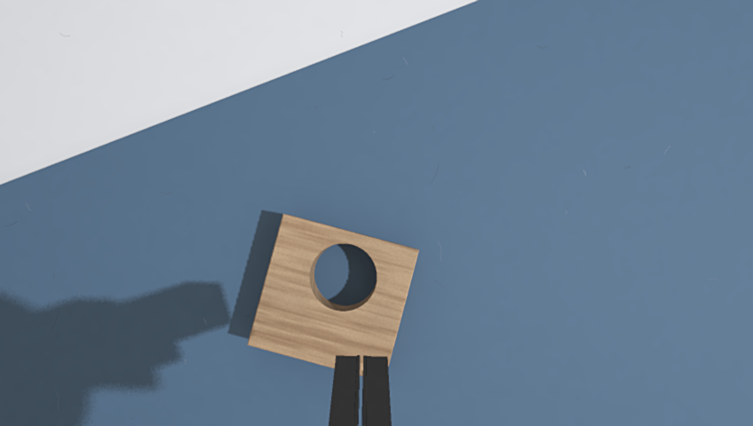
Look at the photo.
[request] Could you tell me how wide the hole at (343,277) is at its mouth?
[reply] 29 mm
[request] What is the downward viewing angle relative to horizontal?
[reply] 88°
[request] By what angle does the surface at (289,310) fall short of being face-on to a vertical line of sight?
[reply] 0°
